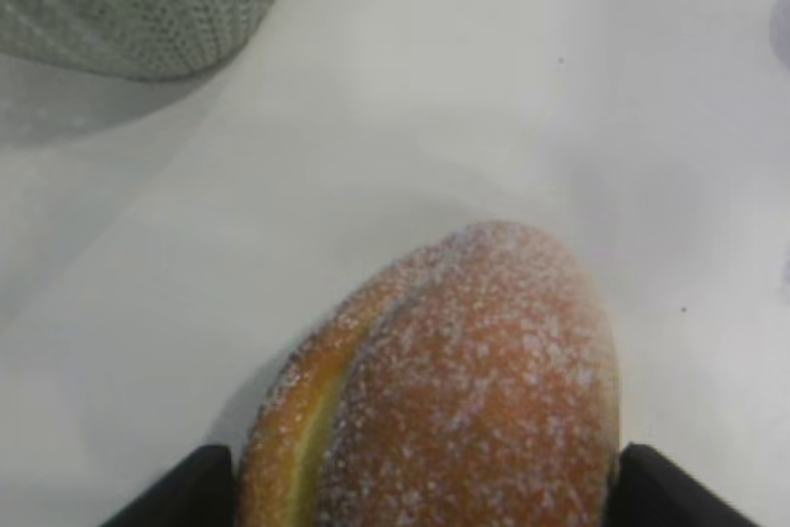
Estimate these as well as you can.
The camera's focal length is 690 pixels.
[request] Could you estimate how far the bread is from the camera? Roughly is fine.
[reply] The camera sees the bread at a depth of 4 inches.
[request] Does the hand have to go higher or lower in its camera image to point at the bread?
[reply] Aiming the end effector at the bread requires, in the camera image, a move up.
